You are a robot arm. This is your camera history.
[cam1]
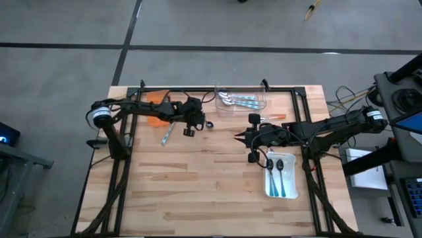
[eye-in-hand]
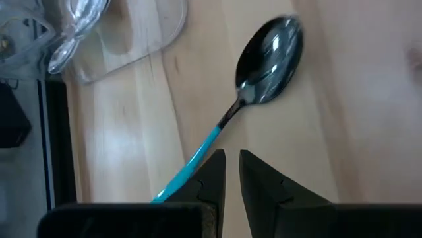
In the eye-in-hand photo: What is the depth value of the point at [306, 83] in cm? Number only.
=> 12.5
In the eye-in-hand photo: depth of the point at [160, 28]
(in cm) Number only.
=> 17.2
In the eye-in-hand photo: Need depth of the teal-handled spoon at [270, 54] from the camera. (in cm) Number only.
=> 11.7
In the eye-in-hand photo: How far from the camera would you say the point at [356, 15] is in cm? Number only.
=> 11.5
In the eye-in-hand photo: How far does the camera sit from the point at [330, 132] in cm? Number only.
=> 11.8
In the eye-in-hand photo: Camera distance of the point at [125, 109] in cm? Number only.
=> 18.6
